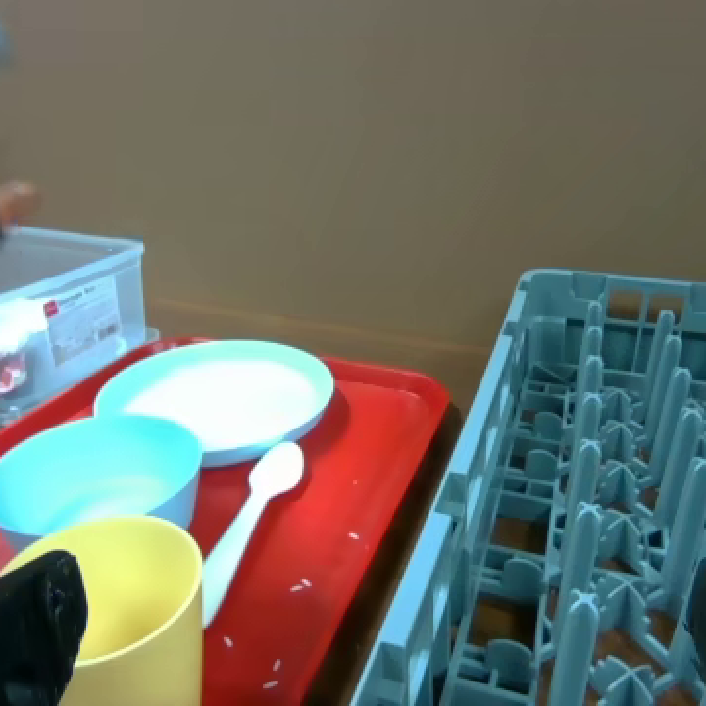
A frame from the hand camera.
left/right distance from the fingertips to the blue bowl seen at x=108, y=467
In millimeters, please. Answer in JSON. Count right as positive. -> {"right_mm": -182}
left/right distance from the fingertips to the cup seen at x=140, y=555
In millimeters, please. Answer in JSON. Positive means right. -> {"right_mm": -103}
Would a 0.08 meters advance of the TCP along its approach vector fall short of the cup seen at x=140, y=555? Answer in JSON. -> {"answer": true}
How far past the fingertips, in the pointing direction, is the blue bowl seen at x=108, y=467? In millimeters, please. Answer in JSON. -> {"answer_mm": 268}
